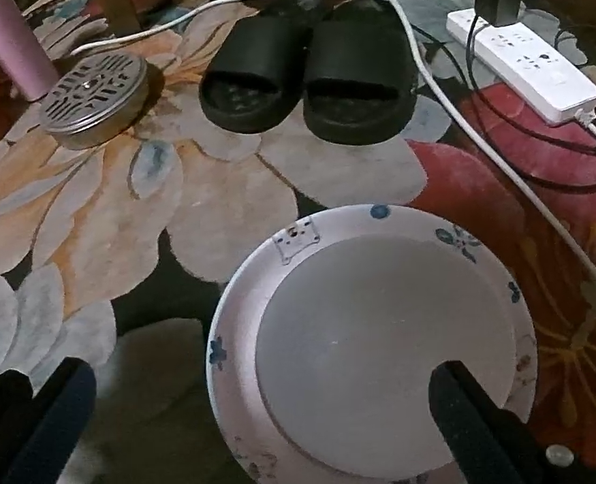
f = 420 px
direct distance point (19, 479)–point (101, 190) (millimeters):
351
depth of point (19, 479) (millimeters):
60
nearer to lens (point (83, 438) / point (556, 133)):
point (83, 438)
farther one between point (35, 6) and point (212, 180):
point (35, 6)
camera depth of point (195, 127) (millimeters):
394
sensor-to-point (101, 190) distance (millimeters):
370
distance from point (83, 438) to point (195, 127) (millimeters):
300
